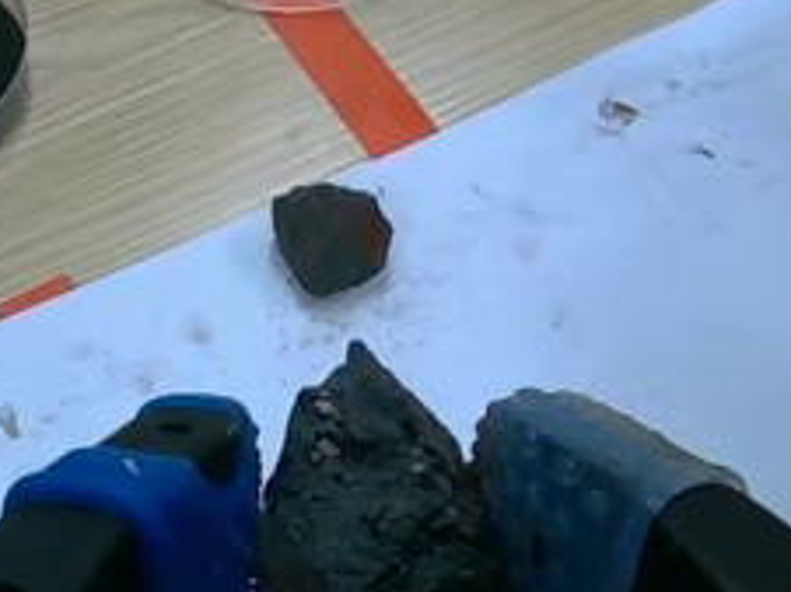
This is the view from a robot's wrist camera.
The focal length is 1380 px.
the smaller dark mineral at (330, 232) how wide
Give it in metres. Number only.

0.026

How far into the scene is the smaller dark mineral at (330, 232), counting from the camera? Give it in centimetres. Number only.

31.6

